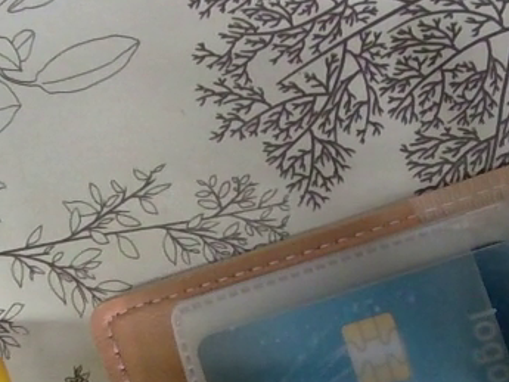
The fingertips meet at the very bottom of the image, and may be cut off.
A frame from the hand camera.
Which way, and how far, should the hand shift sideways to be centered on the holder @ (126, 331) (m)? I'd say 0.030 metres to the left.
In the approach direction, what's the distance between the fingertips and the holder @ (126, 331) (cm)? 0.9 centimetres along the approach axis.
